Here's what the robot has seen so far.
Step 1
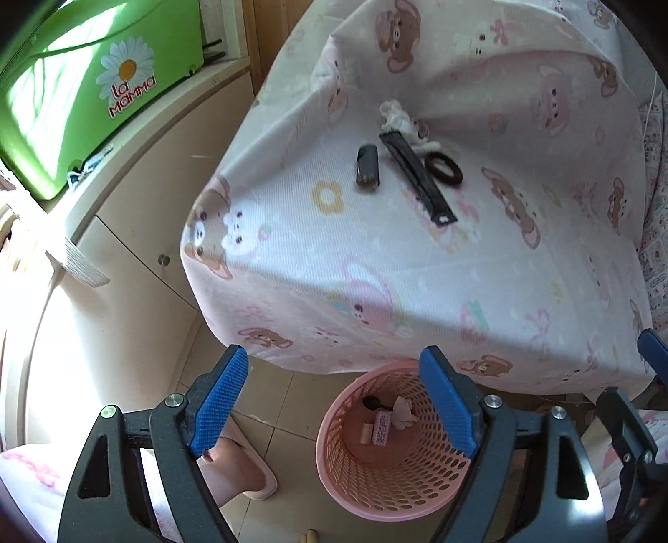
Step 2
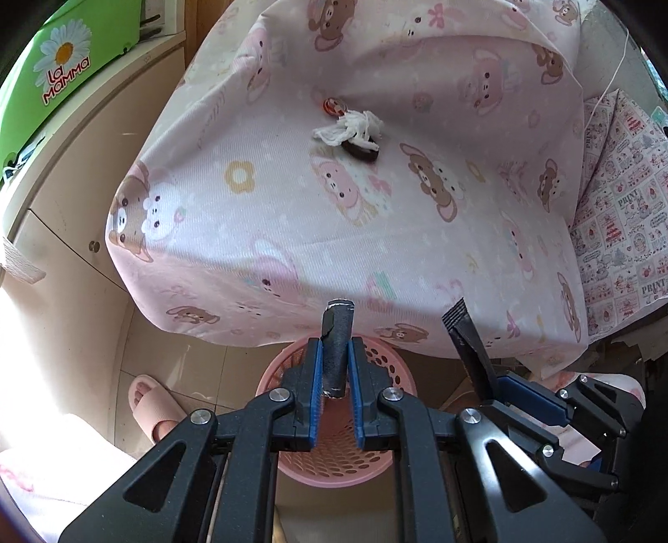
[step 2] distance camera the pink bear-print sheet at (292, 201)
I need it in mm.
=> About 178 millimeters
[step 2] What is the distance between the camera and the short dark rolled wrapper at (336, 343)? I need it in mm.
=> About 120 millimeters
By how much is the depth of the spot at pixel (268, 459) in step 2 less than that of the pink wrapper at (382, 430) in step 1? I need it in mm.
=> 373 millimeters
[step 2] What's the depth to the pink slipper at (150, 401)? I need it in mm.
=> About 375 millimeters
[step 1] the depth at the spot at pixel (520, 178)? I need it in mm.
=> About 213 millimeters
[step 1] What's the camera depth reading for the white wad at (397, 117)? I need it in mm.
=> About 199 millimeters
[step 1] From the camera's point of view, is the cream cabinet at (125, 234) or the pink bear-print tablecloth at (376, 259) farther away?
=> The cream cabinet
